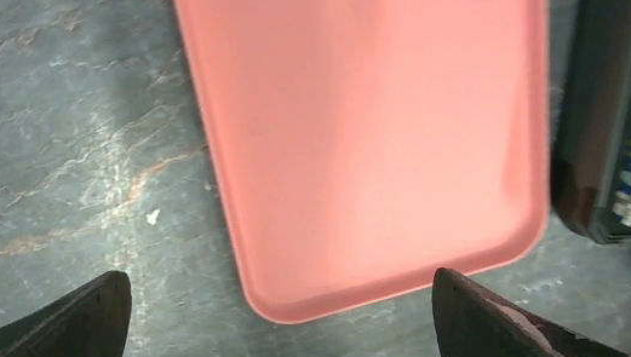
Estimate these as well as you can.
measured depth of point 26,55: 27.6 centimeters
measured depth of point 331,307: 36.0 centimeters
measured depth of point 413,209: 36.1 centimeters
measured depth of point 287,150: 32.6 centimeters
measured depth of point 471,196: 37.0 centimeters
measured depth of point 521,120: 36.4 centimeters
